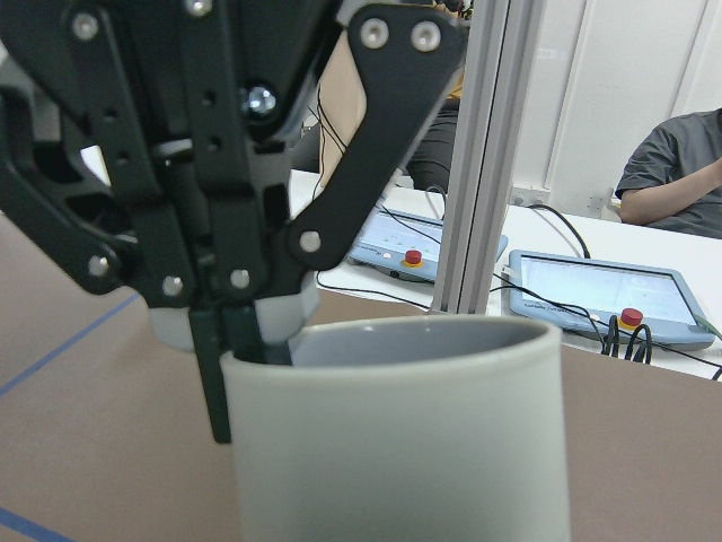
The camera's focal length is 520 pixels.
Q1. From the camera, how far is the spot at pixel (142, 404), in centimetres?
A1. It's 50.6 centimetres away.

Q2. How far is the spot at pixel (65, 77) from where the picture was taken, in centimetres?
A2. Approximately 12.2 centimetres.

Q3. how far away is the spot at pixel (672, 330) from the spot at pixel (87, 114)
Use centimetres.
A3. 85.3 centimetres or so.

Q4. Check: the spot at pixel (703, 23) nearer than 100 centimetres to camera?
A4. Nope

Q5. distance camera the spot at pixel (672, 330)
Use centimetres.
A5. Somewhere near 78.0 centimetres.

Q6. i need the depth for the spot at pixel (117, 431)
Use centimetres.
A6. About 47.6 centimetres.

